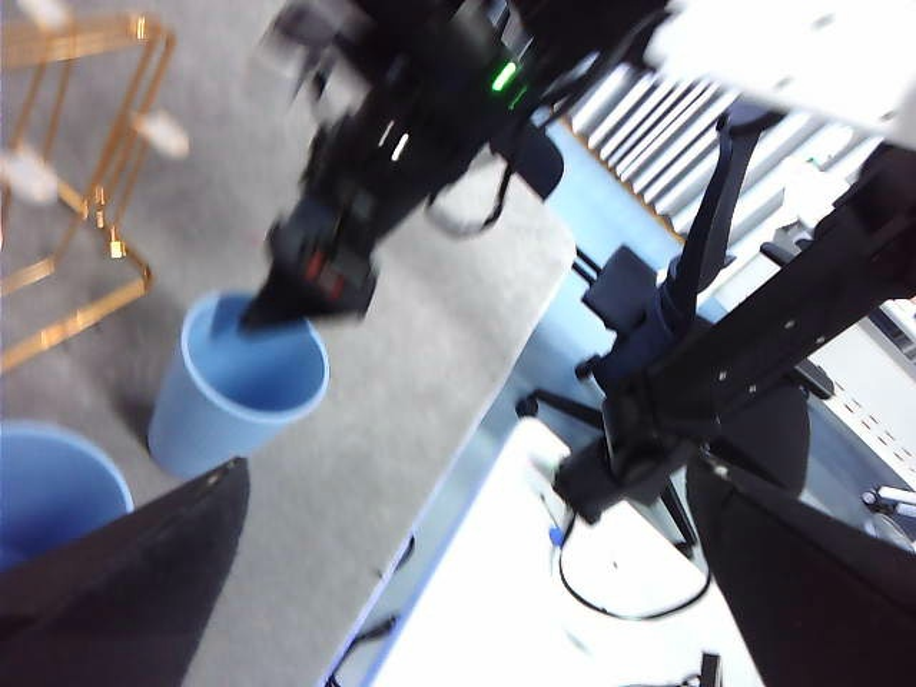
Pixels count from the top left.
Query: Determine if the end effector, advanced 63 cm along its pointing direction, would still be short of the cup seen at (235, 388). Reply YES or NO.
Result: NO.
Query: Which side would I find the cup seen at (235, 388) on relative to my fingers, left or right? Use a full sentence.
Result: To bring the tool in line with the cup seen at (235, 388), nudge it left.
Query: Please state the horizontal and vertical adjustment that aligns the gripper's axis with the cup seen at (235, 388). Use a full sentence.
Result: Aligning the claw with the cup seen at (235, 388) in the end effector's frame takes 14.9 cm left and 10.1 cm down.
